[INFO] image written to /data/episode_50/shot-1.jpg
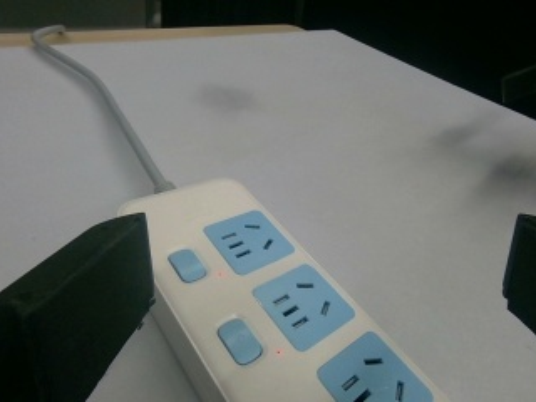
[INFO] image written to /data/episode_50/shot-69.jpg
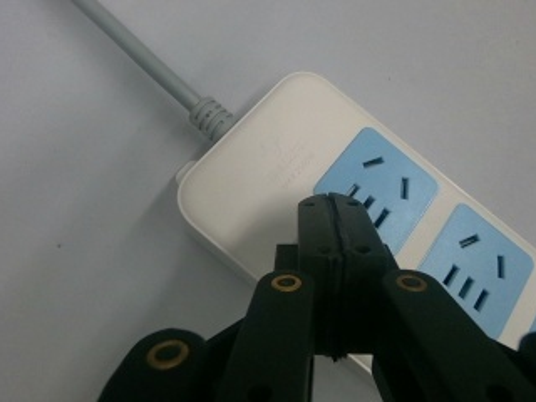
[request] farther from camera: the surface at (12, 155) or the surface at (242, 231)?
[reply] The surface at (12, 155), I'd say.
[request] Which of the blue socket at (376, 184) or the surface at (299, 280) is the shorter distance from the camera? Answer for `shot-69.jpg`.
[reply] It looks like the surface at (299, 280) is nearer.
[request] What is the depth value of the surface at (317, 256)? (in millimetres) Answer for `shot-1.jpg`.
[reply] Approximately 218 millimetres.
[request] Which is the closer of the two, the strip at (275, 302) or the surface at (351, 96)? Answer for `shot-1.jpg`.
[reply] That would be the strip at (275, 302).
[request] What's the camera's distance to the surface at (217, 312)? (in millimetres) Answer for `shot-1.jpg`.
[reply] Around 146 millimetres.
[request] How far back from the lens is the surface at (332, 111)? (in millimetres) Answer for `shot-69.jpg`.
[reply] Its depth is about 125 millimetres.
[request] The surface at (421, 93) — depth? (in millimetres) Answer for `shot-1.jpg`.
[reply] The camera is 486 millimetres from the surface at (421, 93).
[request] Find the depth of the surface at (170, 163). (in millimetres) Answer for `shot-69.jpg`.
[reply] It's about 142 millimetres away.
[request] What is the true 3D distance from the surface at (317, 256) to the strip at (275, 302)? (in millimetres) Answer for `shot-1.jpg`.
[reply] 70 millimetres
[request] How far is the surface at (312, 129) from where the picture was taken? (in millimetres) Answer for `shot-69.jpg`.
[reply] It's about 122 millimetres away.
